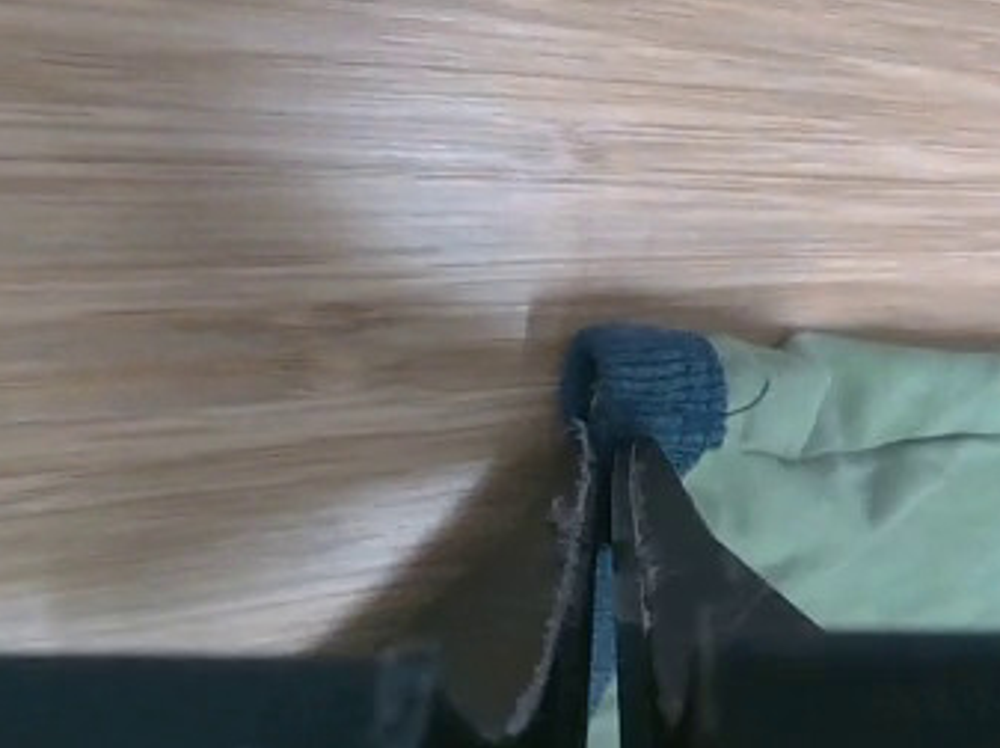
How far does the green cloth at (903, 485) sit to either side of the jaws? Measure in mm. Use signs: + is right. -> +47
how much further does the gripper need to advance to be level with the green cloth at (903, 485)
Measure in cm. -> 1.9
